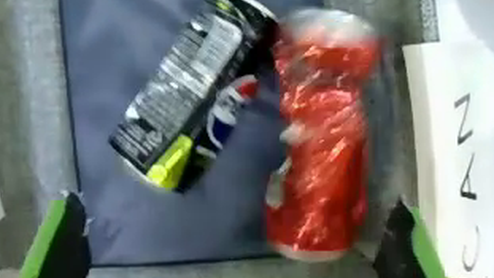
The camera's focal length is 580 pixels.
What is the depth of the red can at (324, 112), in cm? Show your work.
Real span: about 12.9 cm
Edge pixels: (319, 259), (329, 9)
Span in the image = sqrt((329 - 319)^2 + (259 - 9)^2) = 250 px
Depth = focal length * real span / span in the image = 580 * 12.9 / 250 = 29.9 cm
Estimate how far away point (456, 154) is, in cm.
23.8
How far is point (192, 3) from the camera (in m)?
0.342
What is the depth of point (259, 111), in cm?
33.7
